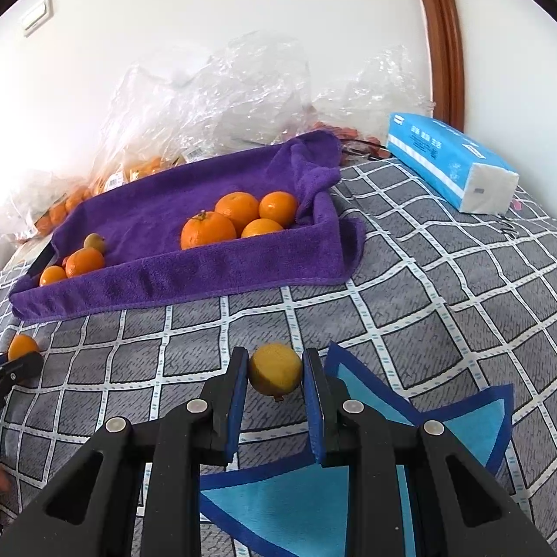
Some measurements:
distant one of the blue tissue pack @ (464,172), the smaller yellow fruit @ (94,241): the smaller yellow fruit
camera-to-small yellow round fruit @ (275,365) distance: 0.11 metres
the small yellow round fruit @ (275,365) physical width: 0.02 metres
